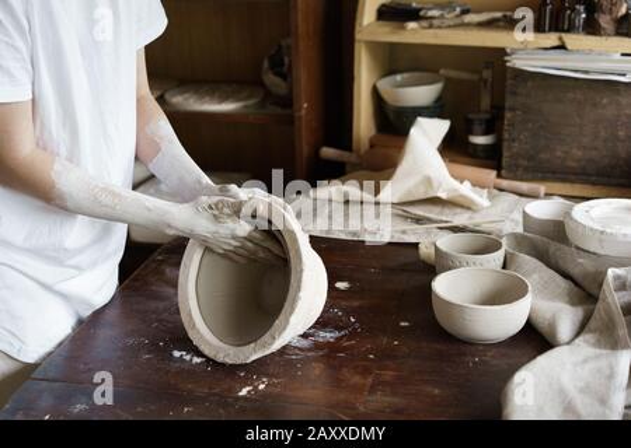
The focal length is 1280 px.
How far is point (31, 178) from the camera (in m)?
2.055
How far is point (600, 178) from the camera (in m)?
2.679
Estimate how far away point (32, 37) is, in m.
2.057
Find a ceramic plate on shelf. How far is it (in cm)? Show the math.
Location: (215, 97)
Opposite edges: (164, 98), (264, 95)
Size in pixels = √((264 - 164)² + (98 - 95)²) = 100 px
True size ≈ 23.9 cm
Depth = focal length · true size / size in pixels = 1280 · 23.9 / 100 = 305.9 cm
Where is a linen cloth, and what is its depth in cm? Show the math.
Location: (410, 175)
Opposite edges: (311, 192), (485, 191)
Size in pixels = √((485 - 311)² + (192 - 191)²) = 174 px
True size ≈ 35.0 cm
Depth = focal length · true size / size in pixels = 1280 · 35.0 / 174 = 257.5 cm
